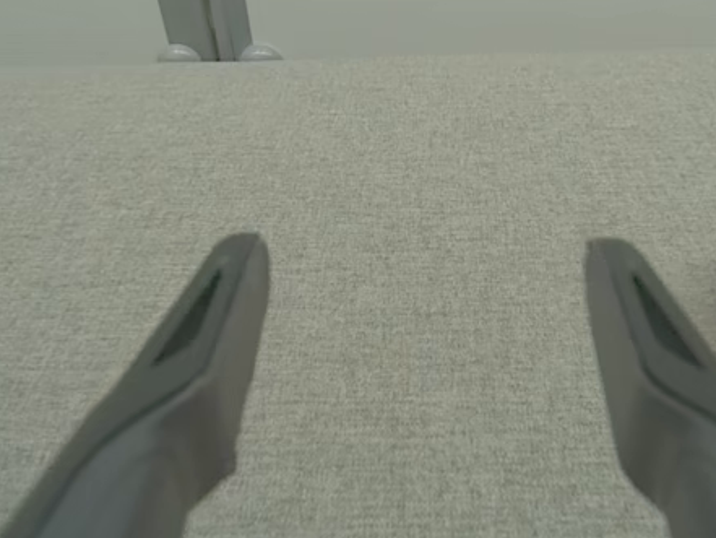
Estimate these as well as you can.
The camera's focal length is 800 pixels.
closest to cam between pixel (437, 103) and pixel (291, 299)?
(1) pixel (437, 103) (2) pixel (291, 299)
(2) pixel (291, 299)
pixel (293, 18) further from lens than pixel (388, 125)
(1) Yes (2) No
(1) Yes
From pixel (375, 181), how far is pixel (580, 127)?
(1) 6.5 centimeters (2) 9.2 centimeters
(2) 9.2 centimeters
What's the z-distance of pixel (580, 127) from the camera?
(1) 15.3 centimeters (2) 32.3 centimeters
(2) 32.3 centimeters
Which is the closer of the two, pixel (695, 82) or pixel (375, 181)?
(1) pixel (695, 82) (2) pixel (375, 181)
(2) pixel (375, 181)
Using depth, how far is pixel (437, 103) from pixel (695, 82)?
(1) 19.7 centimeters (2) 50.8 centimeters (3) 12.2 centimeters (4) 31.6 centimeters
(3) 12.2 centimeters
